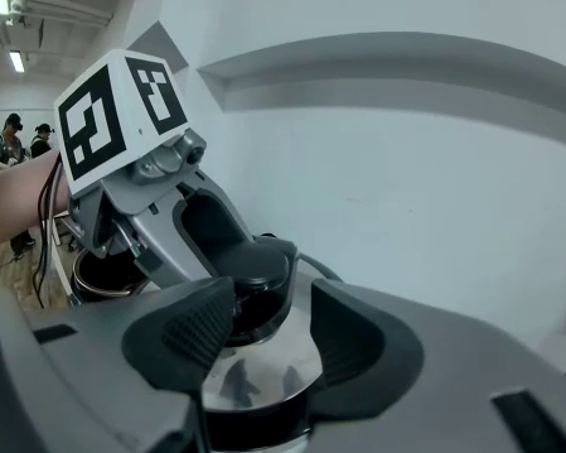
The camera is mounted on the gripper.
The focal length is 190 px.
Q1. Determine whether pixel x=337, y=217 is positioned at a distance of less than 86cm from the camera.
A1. yes

